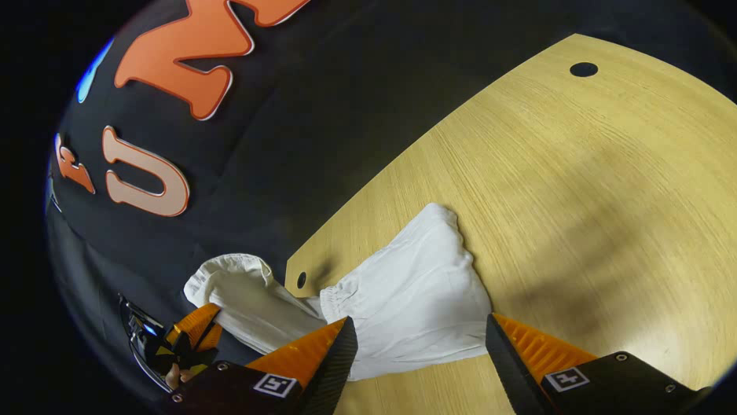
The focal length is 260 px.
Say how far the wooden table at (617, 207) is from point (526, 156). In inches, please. Approximately 6in.
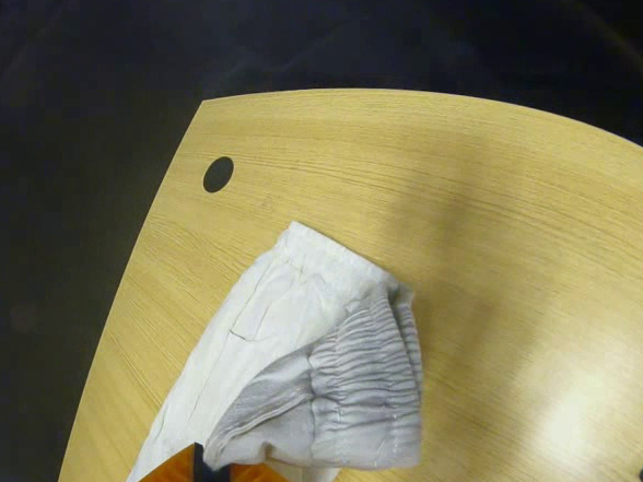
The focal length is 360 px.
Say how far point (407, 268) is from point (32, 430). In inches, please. Approximately 26in.
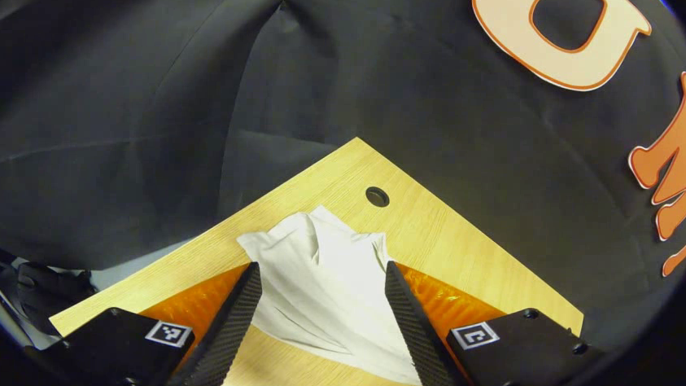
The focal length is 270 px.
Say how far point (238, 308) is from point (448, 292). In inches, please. Approximately 4in.
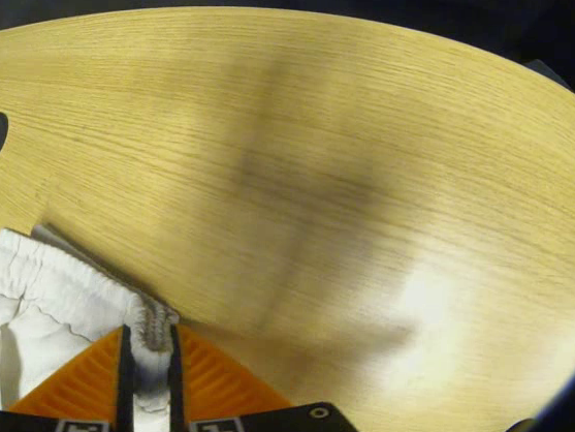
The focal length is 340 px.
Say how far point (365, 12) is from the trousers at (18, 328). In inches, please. Approximately 28in.
